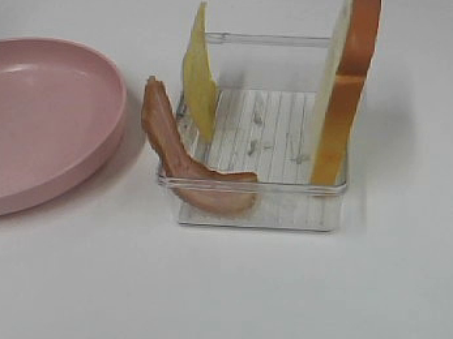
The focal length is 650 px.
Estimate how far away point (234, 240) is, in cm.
47.5
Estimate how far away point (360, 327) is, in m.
0.426
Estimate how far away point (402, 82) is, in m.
0.601
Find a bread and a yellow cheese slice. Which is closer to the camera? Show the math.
Bread: pixel (358, 22), depth ~ 42.6 cm
Yellow cheese slice: pixel (197, 84), depth ~ 52.4 cm
Compare the depths: 42.6 < 52.4
Closer: bread
